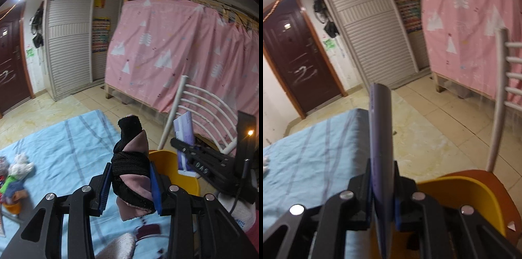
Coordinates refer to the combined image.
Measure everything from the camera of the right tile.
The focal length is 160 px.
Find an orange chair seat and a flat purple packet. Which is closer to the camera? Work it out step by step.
Orange chair seat: at (508, 197), depth ≈ 32.5 cm
Flat purple packet: at (381, 146), depth ≈ 8.3 cm
Compare the depths: 8.3 < 32.5
Answer: flat purple packet
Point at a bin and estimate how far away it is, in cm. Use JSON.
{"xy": [464, 193], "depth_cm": 25.5}
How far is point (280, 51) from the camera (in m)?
1.939
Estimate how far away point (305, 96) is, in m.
2.439
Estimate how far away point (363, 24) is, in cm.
159.1
